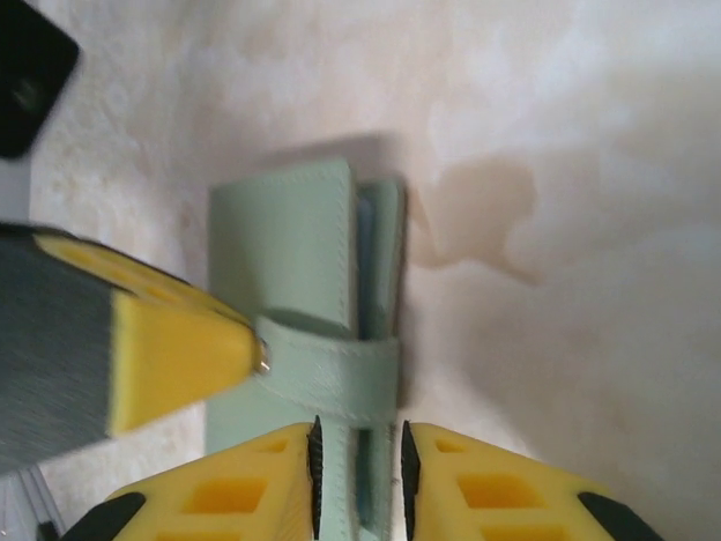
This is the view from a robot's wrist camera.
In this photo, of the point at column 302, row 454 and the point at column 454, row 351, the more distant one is the point at column 454, row 351.
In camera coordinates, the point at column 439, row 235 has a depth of 113 mm.
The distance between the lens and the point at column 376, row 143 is 128 mm.
